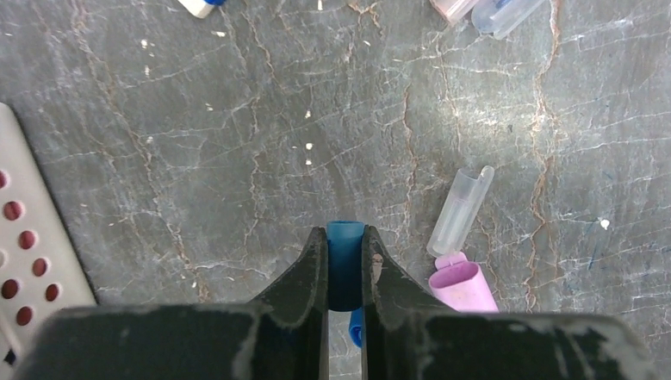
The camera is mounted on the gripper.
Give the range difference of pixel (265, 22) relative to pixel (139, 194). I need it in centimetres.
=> approximately -4.0 centimetres
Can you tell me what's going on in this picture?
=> A dark gripper holds a blue cylindrical piece above a grey, stone-look surface, with clear, pink and blue plastic pieces scattered around and a pale item with holes at the left.
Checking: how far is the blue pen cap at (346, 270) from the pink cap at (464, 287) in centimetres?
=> approximately 6.9 centimetres
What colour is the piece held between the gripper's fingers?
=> It is blue.
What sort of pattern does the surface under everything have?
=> It has a marble-like pattern of pale and brownish veins.
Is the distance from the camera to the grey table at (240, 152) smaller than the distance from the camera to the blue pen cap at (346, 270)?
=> no
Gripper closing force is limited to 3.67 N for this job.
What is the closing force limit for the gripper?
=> The closing force limit is 3.67 N.
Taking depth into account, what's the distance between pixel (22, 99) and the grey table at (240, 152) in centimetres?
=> approximately 10.0 centimetres
